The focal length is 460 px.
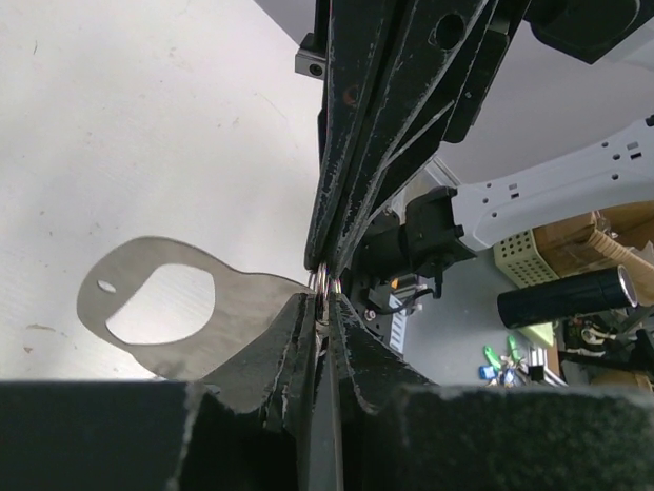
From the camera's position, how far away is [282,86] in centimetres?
59.5

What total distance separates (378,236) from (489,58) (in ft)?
1.44

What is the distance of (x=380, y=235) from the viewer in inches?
23.45

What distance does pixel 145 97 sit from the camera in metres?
0.44

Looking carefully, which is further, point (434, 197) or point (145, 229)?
point (434, 197)

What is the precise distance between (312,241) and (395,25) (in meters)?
0.07

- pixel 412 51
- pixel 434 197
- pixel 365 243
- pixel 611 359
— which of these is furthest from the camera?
pixel 611 359

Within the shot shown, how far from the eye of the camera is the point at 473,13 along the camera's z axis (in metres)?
0.13

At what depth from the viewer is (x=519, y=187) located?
1.517 feet

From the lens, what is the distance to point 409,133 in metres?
0.16

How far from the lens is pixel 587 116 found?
74.0 centimetres

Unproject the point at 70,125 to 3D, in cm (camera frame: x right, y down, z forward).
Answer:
(-21.5, -10.0, 38.0)

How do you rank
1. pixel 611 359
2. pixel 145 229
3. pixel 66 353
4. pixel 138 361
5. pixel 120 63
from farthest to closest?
1. pixel 611 359
2. pixel 120 63
3. pixel 145 229
4. pixel 138 361
5. pixel 66 353

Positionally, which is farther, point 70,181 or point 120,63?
point 120,63

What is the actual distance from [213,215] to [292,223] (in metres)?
0.11

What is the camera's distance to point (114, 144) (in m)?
0.40

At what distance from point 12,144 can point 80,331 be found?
0.15 metres

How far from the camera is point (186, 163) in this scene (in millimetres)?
453

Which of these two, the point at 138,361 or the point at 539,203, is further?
the point at 539,203

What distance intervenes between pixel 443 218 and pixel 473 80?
0.35 metres

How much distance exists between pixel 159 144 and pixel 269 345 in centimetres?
38.9

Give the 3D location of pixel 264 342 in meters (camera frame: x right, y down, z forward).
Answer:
(-0.013, 0.021, 0.098)

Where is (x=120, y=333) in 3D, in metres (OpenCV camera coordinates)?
(-0.163, 0.069, 0.358)
